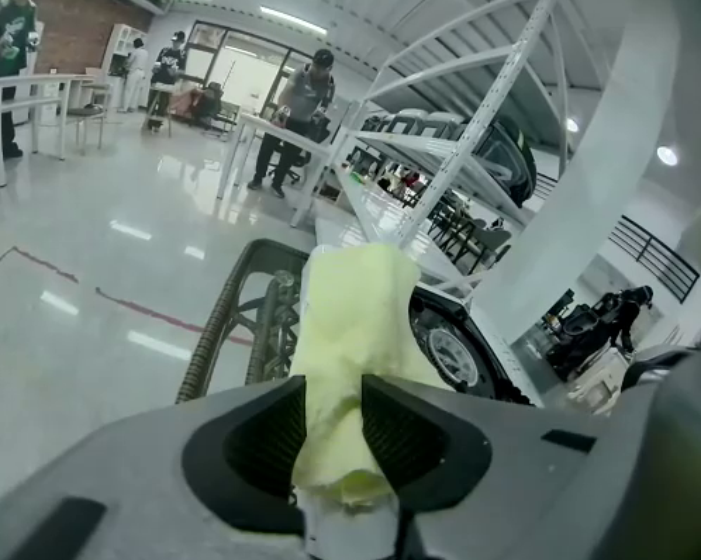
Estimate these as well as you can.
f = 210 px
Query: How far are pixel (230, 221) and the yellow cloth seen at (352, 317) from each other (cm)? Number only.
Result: 171.1
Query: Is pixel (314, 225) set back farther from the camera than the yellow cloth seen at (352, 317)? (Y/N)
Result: Y
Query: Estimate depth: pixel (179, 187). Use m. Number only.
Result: 1.436
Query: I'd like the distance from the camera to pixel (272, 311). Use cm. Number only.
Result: 24.6
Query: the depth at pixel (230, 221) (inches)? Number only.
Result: 57.9
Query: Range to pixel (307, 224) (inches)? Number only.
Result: 82.2
